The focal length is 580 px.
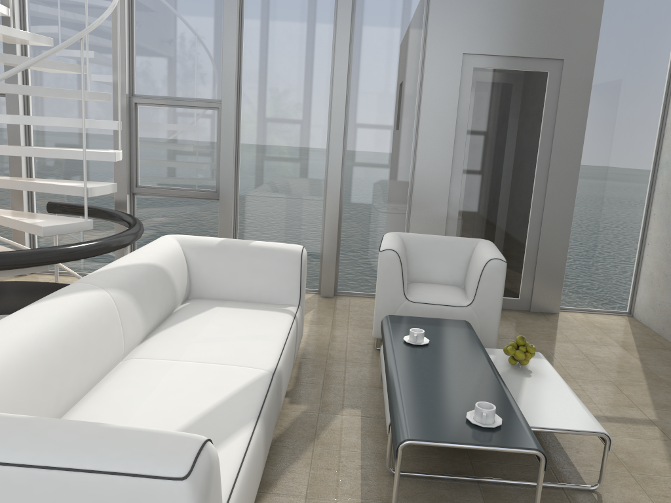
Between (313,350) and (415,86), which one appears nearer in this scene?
(313,350)

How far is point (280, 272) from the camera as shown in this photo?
3.55m

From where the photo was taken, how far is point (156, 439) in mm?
1324

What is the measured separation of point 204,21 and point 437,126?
2.11 meters

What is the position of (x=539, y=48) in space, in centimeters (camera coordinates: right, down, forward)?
(162, -161, 462)

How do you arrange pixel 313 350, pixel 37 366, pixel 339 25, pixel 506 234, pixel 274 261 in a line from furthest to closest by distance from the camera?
1. pixel 506 234
2. pixel 339 25
3. pixel 313 350
4. pixel 274 261
5. pixel 37 366

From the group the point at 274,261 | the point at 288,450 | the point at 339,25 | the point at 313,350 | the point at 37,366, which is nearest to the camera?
the point at 37,366

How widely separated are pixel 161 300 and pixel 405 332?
4.26 feet

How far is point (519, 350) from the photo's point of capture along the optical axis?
9.77 feet

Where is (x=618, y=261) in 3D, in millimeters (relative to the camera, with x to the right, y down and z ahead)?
(2452, 88, 5039)

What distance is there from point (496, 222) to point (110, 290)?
3.38 meters

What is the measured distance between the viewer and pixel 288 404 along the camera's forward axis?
10.0 ft

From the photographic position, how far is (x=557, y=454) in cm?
273

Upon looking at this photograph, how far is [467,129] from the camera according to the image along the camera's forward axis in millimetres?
4795

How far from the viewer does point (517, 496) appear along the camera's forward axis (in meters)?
2.38

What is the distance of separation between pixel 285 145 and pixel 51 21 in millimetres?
2194

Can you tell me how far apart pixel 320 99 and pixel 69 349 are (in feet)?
10.9

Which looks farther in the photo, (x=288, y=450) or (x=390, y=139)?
(x=390, y=139)

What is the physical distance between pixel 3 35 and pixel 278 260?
2.56 meters

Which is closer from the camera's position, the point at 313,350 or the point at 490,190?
the point at 313,350

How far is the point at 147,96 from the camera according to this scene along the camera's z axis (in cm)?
493

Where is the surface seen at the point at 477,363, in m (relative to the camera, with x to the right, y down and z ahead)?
(0.67, 0.53, 2.75)

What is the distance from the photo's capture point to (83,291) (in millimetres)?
2416
